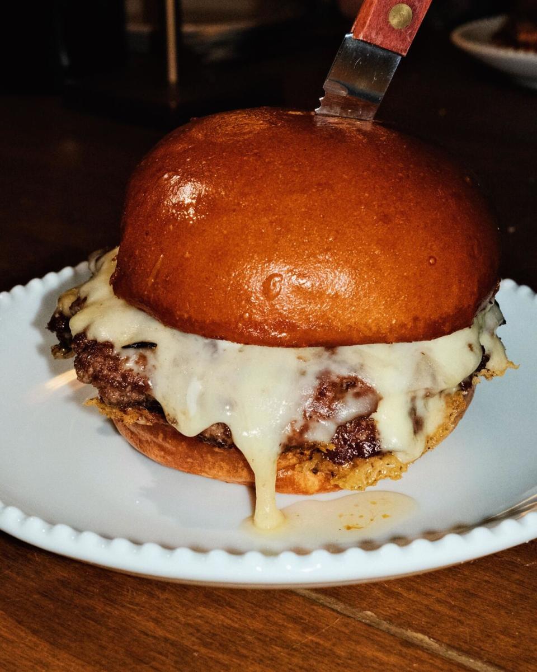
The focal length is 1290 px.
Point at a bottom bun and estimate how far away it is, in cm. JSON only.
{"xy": [289, 462], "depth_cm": 35.4}
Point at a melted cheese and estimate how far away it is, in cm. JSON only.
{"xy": [285, 381], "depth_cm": 34.1}
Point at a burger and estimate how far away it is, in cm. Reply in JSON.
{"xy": [290, 303], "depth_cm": 33.5}
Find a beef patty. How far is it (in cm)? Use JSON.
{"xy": [219, 434], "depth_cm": 34.7}
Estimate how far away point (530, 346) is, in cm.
43.2
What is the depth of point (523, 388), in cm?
41.1
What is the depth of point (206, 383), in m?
0.344
